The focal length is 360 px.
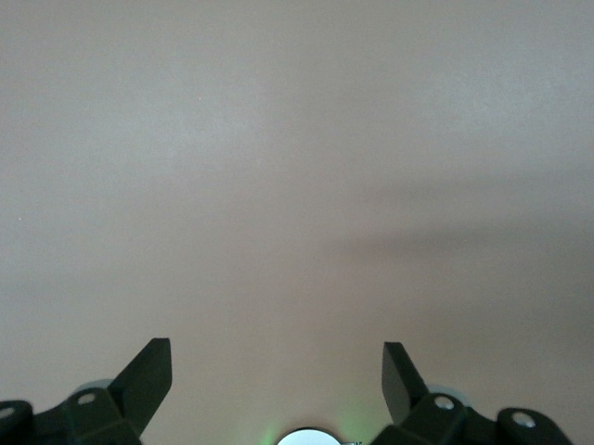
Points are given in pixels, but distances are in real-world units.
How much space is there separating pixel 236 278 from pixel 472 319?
0.437 m

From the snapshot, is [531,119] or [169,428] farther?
[169,428]

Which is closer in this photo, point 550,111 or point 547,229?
point 550,111

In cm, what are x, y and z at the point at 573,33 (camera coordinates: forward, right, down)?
(55.3, 42.2, -29.8)

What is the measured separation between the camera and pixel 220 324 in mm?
662

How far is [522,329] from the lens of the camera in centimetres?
65.6

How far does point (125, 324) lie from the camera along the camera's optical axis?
66.5 centimetres

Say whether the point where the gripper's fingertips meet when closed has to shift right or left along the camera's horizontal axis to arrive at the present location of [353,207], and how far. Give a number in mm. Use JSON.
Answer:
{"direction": "right", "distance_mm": 101}

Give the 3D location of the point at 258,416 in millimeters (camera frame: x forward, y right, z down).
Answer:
(703, -81, 374)

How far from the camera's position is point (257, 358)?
67.6cm

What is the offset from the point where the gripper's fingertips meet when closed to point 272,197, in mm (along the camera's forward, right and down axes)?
(449, -36, -111)

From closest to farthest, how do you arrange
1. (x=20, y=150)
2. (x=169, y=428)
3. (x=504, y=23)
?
(x=504, y=23) → (x=20, y=150) → (x=169, y=428)

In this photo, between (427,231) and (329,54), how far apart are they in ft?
1.097

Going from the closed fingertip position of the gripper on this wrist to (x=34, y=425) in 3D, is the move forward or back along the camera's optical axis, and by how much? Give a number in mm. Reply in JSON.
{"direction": "back", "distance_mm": 65}

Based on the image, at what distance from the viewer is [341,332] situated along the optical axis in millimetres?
662

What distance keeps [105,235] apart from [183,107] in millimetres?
265

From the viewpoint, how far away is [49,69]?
0.575m

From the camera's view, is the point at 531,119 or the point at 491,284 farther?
the point at 491,284

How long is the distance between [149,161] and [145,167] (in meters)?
0.013

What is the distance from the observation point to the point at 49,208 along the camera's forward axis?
621 millimetres

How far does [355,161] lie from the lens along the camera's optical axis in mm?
599

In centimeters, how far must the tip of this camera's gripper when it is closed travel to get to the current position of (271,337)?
52.5

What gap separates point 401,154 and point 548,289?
36.5 centimetres

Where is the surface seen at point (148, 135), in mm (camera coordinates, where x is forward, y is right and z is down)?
(595, -252, -151)

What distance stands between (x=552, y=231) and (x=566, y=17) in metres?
0.338

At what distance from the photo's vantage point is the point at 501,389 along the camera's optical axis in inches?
26.84

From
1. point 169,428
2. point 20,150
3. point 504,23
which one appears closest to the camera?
point 504,23
